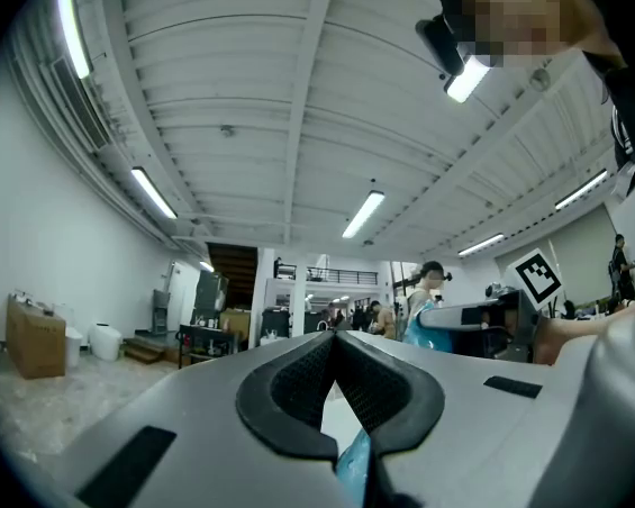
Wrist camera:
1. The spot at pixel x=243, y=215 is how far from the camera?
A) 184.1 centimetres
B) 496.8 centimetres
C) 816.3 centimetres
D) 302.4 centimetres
D
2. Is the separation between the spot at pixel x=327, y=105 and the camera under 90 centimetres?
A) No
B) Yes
A
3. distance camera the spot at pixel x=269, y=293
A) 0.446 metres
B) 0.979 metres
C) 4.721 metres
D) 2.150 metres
C
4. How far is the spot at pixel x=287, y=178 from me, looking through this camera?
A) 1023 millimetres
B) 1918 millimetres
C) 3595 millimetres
B
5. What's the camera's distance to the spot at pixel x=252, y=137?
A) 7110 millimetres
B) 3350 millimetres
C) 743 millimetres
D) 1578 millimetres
D
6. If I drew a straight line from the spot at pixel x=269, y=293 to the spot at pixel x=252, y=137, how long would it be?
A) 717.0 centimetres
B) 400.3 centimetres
B
